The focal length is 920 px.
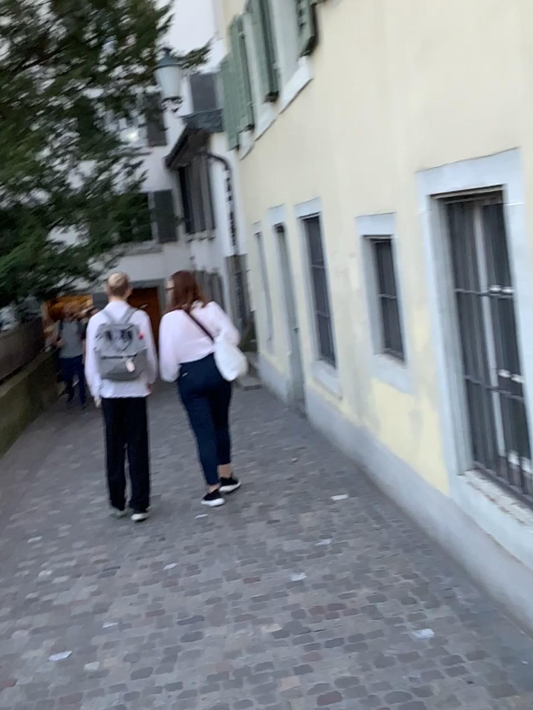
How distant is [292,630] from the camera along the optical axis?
405 centimetres

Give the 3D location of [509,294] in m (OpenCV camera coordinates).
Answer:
(0.98, -0.25, 3.68)

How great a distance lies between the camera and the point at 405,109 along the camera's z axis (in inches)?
174

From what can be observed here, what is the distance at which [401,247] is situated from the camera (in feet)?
16.2

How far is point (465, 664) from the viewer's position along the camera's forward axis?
11.3 feet

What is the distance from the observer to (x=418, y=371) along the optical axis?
488 cm

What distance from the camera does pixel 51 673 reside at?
4.00 metres

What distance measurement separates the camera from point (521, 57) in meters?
2.99

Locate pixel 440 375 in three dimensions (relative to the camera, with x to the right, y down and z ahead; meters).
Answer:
(0.85, 0.10, 4.51)

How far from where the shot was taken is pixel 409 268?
190 inches

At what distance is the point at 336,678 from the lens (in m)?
3.52

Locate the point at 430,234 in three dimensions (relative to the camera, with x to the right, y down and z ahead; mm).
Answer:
(802, -590, 4422)
